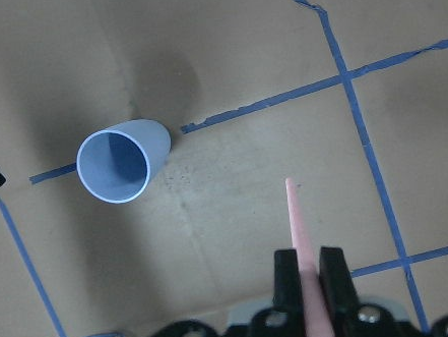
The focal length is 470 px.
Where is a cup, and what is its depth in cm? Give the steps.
Location: (121, 158)
Endpoints: (80, 179), (170, 143)
Size in pixels = √((170 - 80)² + (179 - 143)²) = 97 px
True size ≈ 10.6 cm
Depth = focal length × true size / size in pixels = 470 × 10.6 / 97 = 51.4 cm
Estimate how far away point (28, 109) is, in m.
0.602
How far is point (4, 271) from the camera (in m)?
0.657
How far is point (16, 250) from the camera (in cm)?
64.8
